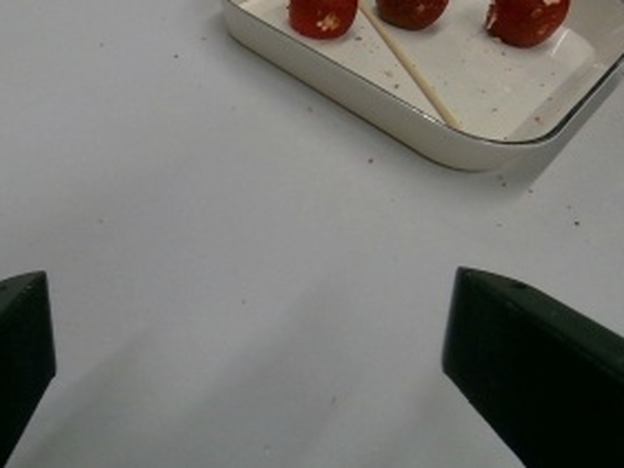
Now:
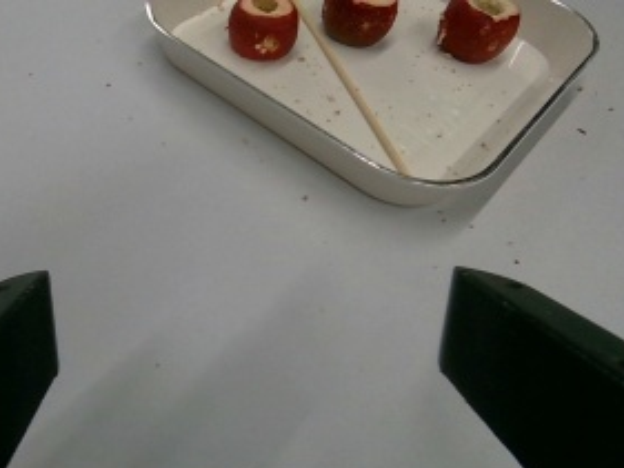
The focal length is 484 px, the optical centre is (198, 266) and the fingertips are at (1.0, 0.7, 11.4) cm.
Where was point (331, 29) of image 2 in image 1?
[387, 12]
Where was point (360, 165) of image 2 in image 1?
[424, 123]
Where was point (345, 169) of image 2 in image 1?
[407, 133]
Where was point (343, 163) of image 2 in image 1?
[406, 125]
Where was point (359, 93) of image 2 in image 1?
[416, 69]
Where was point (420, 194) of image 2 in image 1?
[482, 156]
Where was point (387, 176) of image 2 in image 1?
[450, 134]
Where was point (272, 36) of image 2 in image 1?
[333, 14]
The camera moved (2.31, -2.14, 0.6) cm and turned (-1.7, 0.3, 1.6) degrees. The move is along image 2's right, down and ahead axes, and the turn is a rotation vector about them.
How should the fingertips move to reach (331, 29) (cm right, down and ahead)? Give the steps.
In image 1: (387, 12)
Lens distortion: small
Corrected for the turn = (387, 12) rotated by (1.7, -0.3, -1.6) degrees = (380, -11)
Shift in x = 380 - 331 = 49 px
Pixels from centre = 380 - 198 = 182 px
Depth = (focal length × move right - pixels from centre × move ahead) / shift = (484 × 2.31 - 182 × 0.6) / 49 = (1118.04 - 109.2) / 49 = 1008.84 / 49 = 20.6 cm
Right of the camera = (x - centre x) × depth / focal length = (331 - 198) × 20.6 / 484 = 5.7 cm
Down from the camera = (y - centre y) × depth / focal length = (29 - 266) × 20.6 / 484 = -10.1 cm
From the fingertips = (right, down, depth) - fingertips = (5.7, -10.1, 20.6) - (1.0, 0.7, 11.4) = (4.7, -10.8, 9.2) cm
Between the fingers? no
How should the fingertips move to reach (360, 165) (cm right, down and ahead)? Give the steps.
In image 1: (424, 123)
Lens distortion: small
Corrected for the turn = (424, 123) rotated by (1.7, -0.3, -1.6) degrees = (419, 101)
Shift in y = 101 - 165 = -64 px
Pixels from centre = 101 - 266 = -165 px
Depth = (focal length × move down - pixels from centre × move ahead) / shift = (484 × (-2.14) - (-165) × 0.6) / (-64) = (-1035.76 - (-99)) / (-64) = -936.76 / (-64) = 14.6 cm
Right of the camera = (x - centre x) × depth / focal length = (360 - 198) × 14.6 / 484 = 4.9 cm
Down from the camera = (y - centre y) × depth / focal length = (165 - 266) × 14.6 / 484 = -3.0 cm
From the fingertips = (right, down, depth) - fingertips = (4.9, -3.0, 14.6) - (1.0, 0.7, 11.4) = (3.9, -3.7, 3.2) cm
Between the fingers? no
